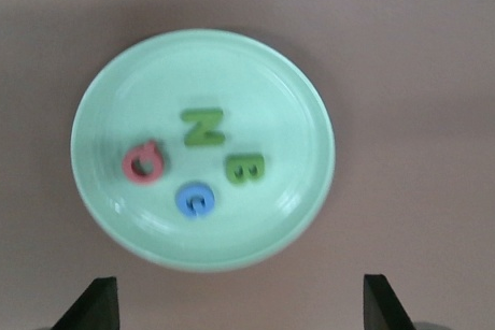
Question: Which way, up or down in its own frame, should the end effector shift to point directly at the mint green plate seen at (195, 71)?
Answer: The gripper should go up.

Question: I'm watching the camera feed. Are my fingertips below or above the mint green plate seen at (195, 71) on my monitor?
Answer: In the frame, the fingertips are below the mint green plate seen at (195, 71).

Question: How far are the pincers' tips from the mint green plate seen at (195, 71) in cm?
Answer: Looks like 18.7 cm.

